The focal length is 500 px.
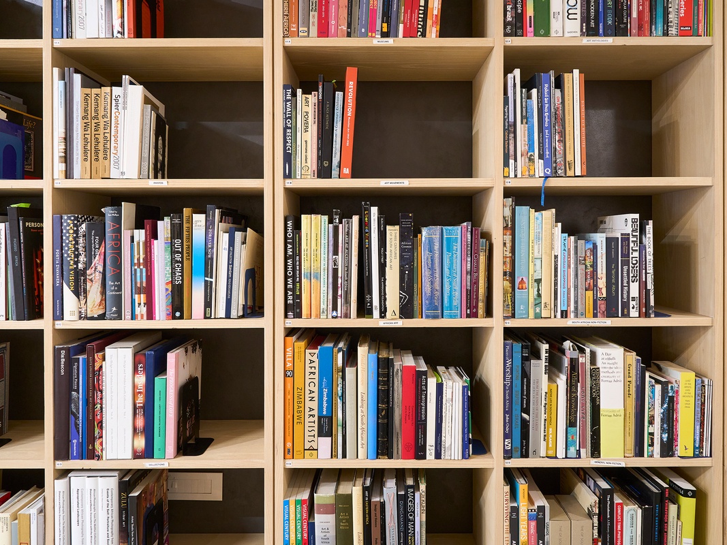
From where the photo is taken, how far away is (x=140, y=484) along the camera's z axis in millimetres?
1637

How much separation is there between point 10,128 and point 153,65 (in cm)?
50

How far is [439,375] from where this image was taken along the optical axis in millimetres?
1632

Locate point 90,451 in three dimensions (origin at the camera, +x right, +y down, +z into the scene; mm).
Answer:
(-840, 551, 1559)

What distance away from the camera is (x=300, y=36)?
1.58 metres

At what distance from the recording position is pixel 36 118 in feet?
5.82

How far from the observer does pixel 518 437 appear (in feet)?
5.11

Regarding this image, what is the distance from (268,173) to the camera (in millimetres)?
1541

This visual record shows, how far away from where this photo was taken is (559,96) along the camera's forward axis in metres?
1.55

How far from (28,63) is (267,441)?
1501 mm

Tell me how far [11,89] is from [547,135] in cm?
198

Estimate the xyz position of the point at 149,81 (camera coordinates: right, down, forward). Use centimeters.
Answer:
(-82, -74, 195)

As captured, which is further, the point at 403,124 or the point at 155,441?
the point at 403,124

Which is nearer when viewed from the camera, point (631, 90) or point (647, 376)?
point (647, 376)

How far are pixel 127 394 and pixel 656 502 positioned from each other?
166 cm

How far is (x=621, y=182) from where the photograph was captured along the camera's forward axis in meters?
1.52

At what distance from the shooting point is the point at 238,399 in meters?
1.97

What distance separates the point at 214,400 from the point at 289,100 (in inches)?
46.0

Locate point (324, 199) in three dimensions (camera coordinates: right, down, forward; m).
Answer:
(-0.15, -0.28, 1.94)

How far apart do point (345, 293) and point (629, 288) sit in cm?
88

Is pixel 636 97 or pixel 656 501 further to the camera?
pixel 636 97
